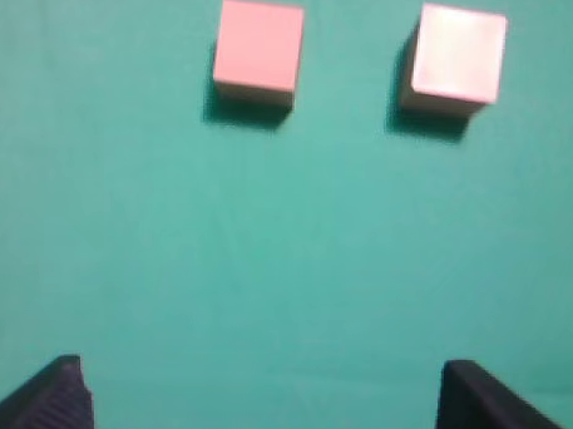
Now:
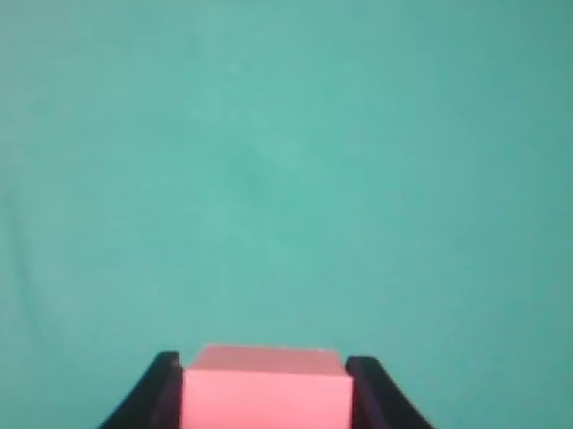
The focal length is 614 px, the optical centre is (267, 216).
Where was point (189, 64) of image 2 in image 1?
out of view
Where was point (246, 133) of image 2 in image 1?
out of view
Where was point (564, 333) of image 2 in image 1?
out of view
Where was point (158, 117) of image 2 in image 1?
out of view
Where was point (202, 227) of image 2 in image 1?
out of view
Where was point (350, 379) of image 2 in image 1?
on the gripper
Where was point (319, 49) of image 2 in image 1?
out of view
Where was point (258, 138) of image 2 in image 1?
out of view
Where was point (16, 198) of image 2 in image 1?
out of view
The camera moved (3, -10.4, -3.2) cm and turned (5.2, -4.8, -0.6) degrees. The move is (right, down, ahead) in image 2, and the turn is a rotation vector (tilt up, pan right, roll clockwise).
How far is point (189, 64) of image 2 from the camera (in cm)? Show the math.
Same point in image 1: out of view, so can't triangulate
Depth by eye: about 30.9 cm
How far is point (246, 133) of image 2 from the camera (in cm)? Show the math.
Same point in image 1: out of view, so can't triangulate
Depth by eye: about 30.3 cm
